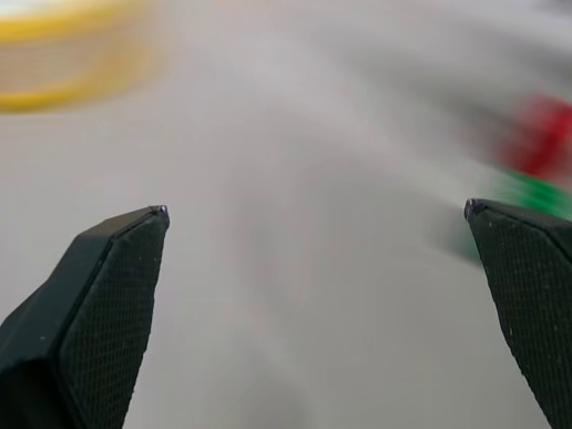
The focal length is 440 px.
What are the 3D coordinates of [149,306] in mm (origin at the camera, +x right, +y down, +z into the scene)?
(-28, 19, 89)

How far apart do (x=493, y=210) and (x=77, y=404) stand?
3.31 inches

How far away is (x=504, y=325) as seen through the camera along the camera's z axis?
88 mm

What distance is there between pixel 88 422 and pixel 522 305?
7.5cm

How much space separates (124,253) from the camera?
0.075m

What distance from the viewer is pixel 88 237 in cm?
7.4

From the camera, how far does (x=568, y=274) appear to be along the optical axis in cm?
6.7

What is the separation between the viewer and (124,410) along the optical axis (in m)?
0.075

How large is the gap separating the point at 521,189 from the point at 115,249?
0.244 m

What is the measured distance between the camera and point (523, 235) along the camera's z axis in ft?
0.263

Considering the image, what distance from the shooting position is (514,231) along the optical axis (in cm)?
8.3

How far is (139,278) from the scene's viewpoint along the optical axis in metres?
0.082

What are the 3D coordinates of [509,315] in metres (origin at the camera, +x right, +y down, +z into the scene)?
(0.043, 0.020, 0.086)

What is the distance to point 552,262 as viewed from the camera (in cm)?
7.1

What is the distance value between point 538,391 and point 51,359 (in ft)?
0.252

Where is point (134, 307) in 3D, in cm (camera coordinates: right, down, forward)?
(-2.7, 1.7, 7.9)
